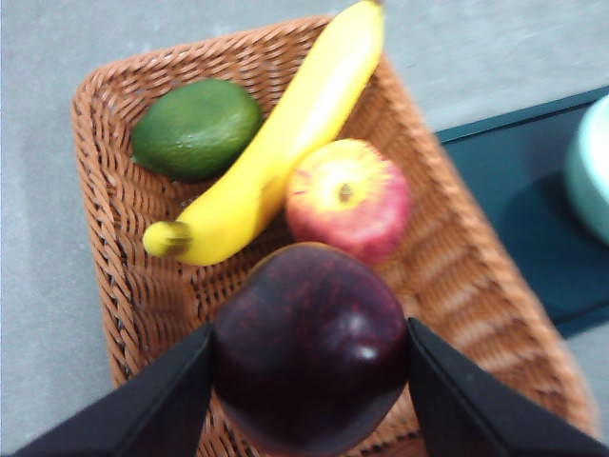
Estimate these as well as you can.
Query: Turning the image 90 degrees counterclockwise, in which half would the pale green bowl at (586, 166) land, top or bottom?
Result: Top.
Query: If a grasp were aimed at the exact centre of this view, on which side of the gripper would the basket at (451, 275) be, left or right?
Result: Right.
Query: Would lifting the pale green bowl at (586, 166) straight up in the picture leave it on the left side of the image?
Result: No.
